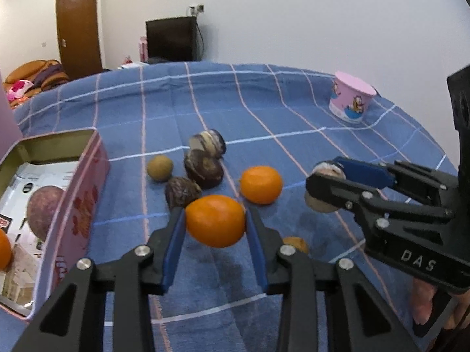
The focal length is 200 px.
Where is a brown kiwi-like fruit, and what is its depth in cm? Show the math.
Location: (159, 168)
Endpoints: (160, 154), (160, 182)
Apparent size = 182 - 154 = 28 px
Real size ≈ 2.8 cm
Depth = focal length * real size / apparent size = 200 * 2.8 / 28 = 20.0 cm
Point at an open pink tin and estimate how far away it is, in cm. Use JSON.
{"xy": [87, 188], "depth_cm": 15.3}
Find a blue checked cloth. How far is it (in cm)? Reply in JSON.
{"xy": [286, 109], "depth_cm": 35.7}
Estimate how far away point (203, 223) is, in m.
0.112
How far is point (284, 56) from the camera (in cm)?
104.4
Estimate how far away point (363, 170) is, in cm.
13.0
